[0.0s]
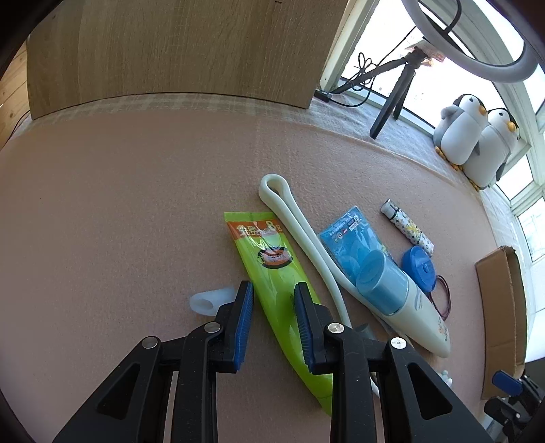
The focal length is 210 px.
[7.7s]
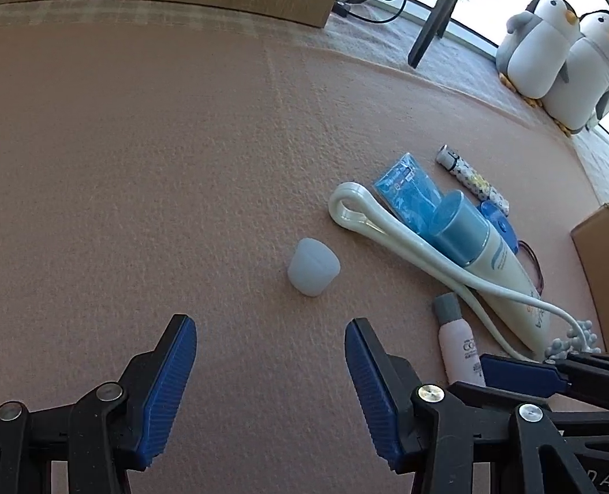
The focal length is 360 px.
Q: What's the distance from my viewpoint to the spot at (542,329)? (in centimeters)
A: 21.3
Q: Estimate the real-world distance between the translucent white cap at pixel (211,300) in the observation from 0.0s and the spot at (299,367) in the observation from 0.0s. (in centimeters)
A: 6.6
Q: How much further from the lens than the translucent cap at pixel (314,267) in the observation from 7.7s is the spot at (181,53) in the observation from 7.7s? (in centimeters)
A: 6.6
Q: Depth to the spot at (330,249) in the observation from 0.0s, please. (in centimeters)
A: 15.3
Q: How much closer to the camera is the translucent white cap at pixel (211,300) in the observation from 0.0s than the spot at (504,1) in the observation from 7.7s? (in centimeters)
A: 33.1
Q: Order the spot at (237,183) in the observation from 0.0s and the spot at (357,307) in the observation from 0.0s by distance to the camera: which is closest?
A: spot at (357,307) in the observation from 0.0s
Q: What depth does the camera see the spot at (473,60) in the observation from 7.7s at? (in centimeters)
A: 49.3
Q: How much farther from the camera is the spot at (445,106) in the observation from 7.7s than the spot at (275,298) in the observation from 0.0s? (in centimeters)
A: 21.6
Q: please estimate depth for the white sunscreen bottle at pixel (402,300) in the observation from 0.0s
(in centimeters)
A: 11.5
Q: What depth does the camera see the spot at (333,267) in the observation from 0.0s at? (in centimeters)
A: 14.6
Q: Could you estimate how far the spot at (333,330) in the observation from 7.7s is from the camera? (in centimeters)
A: 17.2
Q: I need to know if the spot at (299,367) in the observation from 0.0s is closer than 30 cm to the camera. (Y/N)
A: Y
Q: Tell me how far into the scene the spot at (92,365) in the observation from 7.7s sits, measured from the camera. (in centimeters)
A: 12.1
